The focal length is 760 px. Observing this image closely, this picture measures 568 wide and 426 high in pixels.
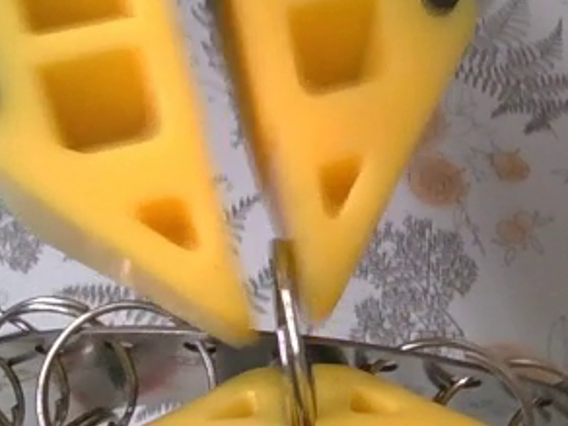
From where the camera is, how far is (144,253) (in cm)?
8.3

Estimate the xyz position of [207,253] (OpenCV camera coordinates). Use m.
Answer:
(-0.008, 0.004, 0.085)

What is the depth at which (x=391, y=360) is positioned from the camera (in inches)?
12.21

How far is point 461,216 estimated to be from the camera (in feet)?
1.193

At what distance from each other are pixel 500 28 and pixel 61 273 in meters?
0.281

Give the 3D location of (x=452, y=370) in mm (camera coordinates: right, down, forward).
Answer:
(66, 61, 304)

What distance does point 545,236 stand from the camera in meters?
0.359

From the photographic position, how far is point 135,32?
81mm

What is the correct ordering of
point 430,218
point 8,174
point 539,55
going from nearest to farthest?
point 8,174, point 430,218, point 539,55

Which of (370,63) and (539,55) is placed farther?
(539,55)

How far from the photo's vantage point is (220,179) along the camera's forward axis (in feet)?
1.216

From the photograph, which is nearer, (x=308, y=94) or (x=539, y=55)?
(x=308, y=94)

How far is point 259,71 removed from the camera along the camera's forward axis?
85mm

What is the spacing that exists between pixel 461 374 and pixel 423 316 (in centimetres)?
3.7

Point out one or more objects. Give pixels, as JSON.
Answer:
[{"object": "thin metal split ring", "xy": [288, 314]}]

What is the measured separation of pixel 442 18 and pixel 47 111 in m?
0.047

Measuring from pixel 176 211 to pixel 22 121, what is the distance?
19 mm

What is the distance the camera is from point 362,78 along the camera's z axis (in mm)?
93
